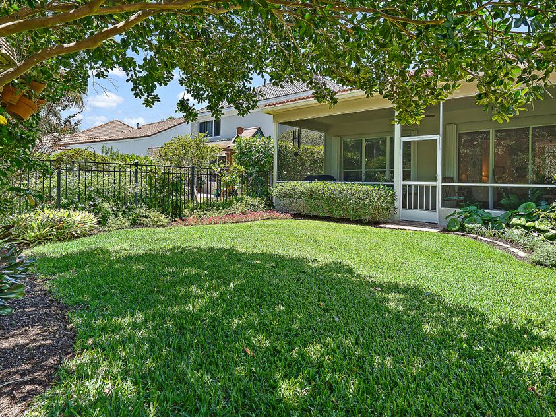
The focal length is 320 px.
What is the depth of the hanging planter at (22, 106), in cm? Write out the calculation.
Endpoints: (16, 118), (43, 100)
True size ≈ 27.0 cm
Apparent size = √((43 − 16)² + (118 − 100)²) = 32 px
Depth = focal length × true size / apparent size = 320 × 27.0 / 32 = 270.0 cm
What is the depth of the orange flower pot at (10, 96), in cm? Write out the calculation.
Endpoints: (0, 94), (21, 94)
True size ≈ 16.6 cm
Apparent size = 21 − 0 = 21 px
Depth = focal length × true size / apparent size = 320 × 16.6 / 21 = 253.0 cm
